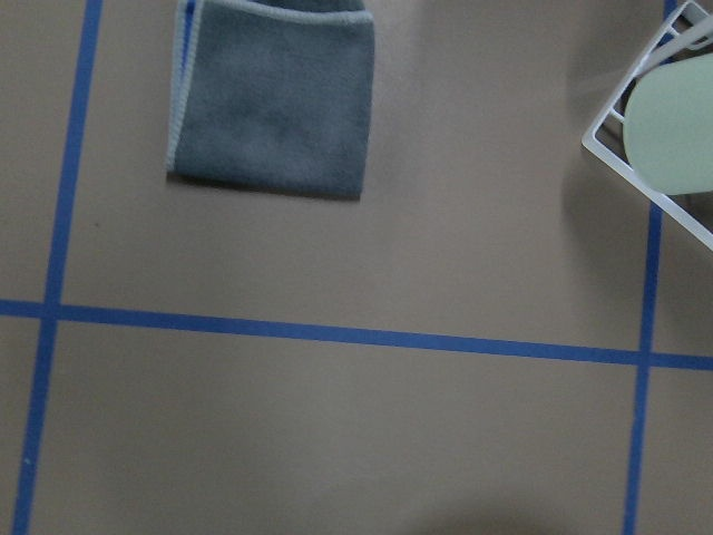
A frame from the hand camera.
Work out how far pixel column 584, row 164 is from the camera's viewpoint.
a) 71.4 cm
b) 36.5 cm
=> b
Need depth of pixel column 426, row 465 from the camera.
a) 20.3 cm
b) 58.9 cm
c) 34.6 cm
d) 100.4 cm
=> c
From the camera, how far is pixel column 507, row 431?
a) 35.3 cm
b) 59.0 cm
=> a
i need the depth for pixel column 421, row 429
a) 19.5 cm
b) 61.2 cm
c) 34.6 cm
=> c
Guess how far pixel column 222, row 488 is from the lens.
a) 15.1 cm
b) 32.9 cm
=> b
Depth reading at pixel column 202, row 259?
a) 13.8 cm
b) 33.1 cm
c) 21.3 cm
=> b
What's the camera depth reading for pixel column 540, row 406?
a) 35.6 cm
b) 55.0 cm
c) 23.1 cm
=> a
Please estimate how far pixel column 584, row 164 lies from pixel column 507, row 431.
a) 37.0 cm
b) 19.5 cm
c) 5.4 cm
d) 10.3 cm
=> b
